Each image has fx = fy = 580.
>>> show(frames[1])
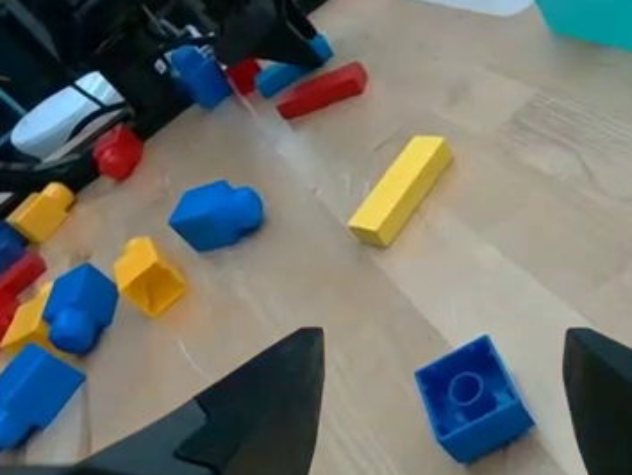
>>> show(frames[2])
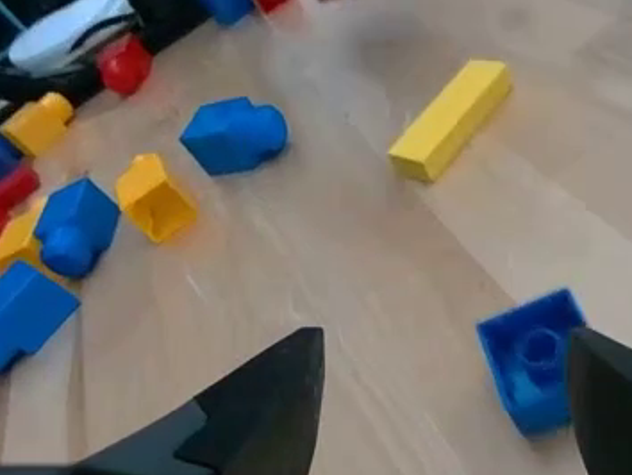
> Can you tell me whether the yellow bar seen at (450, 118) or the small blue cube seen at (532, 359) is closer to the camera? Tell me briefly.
The small blue cube is the nearer one.
